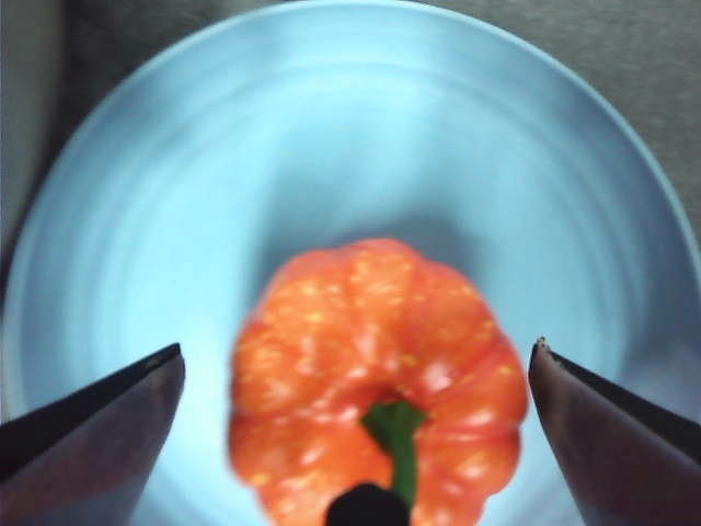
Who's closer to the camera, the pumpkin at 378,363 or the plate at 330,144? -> the pumpkin
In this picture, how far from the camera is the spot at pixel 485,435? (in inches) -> about 4 inches
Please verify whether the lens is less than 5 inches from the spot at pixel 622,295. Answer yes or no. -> no
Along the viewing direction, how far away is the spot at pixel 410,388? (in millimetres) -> about 108 millimetres
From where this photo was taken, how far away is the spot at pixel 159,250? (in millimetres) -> about 165 millimetres
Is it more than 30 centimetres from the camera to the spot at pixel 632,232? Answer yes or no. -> no
